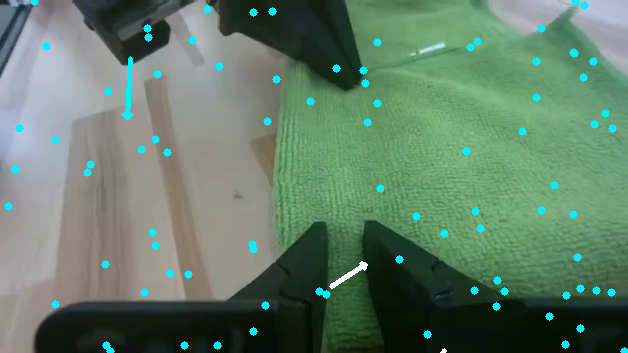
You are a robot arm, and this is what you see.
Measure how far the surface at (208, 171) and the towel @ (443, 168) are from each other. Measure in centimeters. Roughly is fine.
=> My estimate is 10 cm.
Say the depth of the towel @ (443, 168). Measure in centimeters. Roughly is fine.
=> 13 cm from the camera.
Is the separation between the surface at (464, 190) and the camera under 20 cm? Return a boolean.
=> True
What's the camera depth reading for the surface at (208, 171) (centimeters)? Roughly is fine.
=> Close to 15 cm.
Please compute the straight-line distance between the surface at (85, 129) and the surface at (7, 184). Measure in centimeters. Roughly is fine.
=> Straight line: 4 cm.
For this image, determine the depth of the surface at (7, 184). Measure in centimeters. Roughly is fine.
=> Close to 15 cm.
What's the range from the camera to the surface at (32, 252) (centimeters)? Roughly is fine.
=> Somewhere near 12 cm.
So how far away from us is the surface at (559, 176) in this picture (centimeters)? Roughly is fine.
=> Looks like 12 cm.
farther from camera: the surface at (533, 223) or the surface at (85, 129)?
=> It would be the surface at (85, 129).
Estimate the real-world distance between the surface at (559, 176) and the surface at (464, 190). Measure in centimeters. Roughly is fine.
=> 4 cm
